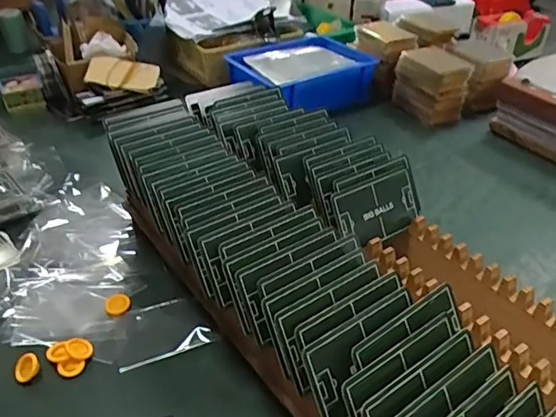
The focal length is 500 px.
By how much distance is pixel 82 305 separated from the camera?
1.425ft

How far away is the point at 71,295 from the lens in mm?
444

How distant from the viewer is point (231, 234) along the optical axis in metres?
0.344

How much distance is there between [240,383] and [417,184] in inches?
12.79

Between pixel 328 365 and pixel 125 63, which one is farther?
pixel 125 63

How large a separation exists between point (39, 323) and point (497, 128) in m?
0.606

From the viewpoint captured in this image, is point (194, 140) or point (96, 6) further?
point (96, 6)

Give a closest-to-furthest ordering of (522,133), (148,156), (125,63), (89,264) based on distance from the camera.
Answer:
(148,156), (89,264), (522,133), (125,63)

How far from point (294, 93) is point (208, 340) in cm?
40.0

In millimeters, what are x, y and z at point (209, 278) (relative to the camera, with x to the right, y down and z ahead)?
(-47, 48, 341)

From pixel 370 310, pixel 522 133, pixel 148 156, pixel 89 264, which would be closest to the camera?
pixel 370 310

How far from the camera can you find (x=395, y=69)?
72.7cm

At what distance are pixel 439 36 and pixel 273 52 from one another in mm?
266

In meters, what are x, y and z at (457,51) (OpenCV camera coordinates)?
(0.275, -0.242, 0.761)

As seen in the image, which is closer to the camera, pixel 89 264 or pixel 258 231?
pixel 258 231

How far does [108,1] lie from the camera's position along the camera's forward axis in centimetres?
77.9

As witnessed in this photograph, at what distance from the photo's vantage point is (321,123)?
472mm

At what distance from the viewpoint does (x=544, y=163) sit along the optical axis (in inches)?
24.90

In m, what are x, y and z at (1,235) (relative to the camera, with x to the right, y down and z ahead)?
(-0.282, 0.027, 0.505)

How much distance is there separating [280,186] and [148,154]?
118mm

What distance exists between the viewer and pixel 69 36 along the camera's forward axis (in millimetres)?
858

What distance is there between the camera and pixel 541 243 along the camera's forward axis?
0.505m

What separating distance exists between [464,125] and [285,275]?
0.513m
